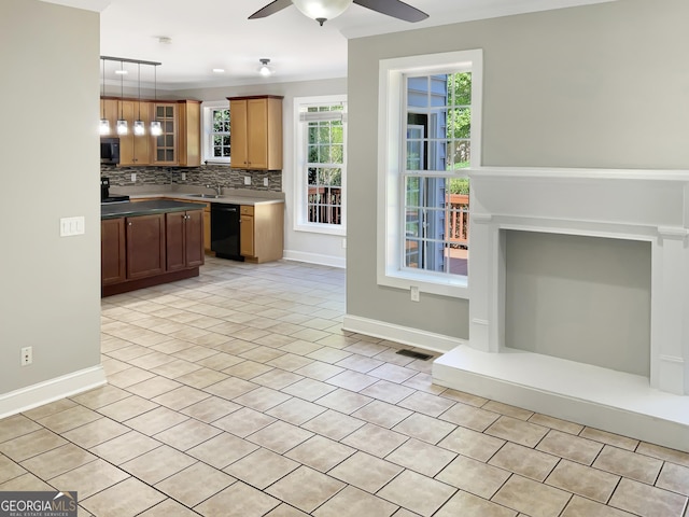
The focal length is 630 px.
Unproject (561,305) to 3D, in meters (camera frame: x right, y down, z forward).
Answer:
(1.44, 0.31, 4.17)

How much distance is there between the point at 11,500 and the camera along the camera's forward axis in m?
2.78

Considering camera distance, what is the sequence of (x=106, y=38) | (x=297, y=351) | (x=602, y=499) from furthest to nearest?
(x=106, y=38)
(x=297, y=351)
(x=602, y=499)

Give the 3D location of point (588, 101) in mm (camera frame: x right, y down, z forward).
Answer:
(1526, -980, 3924)

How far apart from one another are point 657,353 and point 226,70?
20.3 ft

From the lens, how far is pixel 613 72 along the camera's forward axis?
3820mm

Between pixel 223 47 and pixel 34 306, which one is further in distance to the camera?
pixel 223 47

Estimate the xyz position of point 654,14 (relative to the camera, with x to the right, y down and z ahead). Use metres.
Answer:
(1.80, -1.42, 3.66)

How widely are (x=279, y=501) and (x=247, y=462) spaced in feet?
1.34

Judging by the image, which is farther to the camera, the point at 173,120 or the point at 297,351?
the point at 173,120

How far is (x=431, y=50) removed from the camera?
4.66m

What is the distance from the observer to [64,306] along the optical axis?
393 cm

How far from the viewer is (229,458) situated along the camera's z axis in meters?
3.18

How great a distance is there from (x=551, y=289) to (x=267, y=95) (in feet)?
18.8

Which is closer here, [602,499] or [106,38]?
[602,499]

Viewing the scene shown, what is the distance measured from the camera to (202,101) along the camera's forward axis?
9.70 meters

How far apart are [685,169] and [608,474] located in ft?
5.88

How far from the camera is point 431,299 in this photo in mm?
4883

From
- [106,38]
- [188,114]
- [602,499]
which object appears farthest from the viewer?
[188,114]

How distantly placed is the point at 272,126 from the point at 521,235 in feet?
17.0

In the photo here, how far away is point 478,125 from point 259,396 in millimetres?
2377

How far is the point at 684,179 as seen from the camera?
3.28 metres

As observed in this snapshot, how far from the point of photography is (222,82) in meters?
9.17
